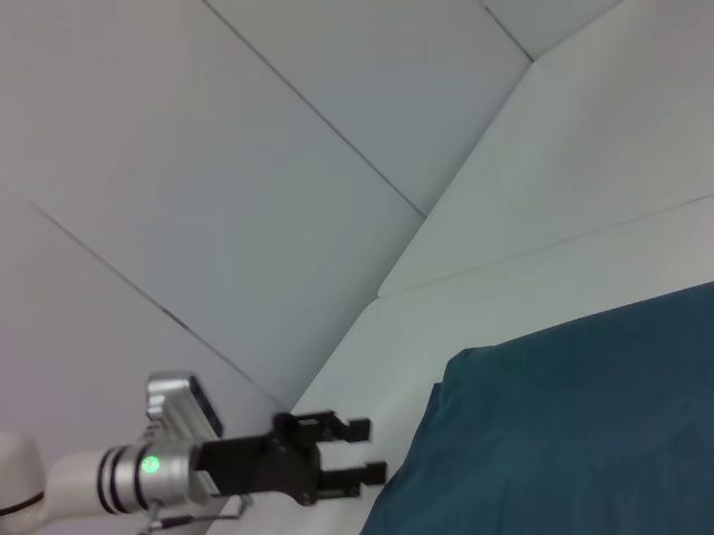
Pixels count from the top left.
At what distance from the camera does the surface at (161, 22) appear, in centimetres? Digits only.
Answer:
103.9
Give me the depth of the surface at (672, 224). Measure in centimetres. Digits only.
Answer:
54.8
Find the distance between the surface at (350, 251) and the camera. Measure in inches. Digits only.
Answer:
43.5
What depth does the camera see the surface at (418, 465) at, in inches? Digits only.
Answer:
22.1
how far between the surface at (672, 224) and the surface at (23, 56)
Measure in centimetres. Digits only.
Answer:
87.8
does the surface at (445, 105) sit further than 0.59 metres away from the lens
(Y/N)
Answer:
Y
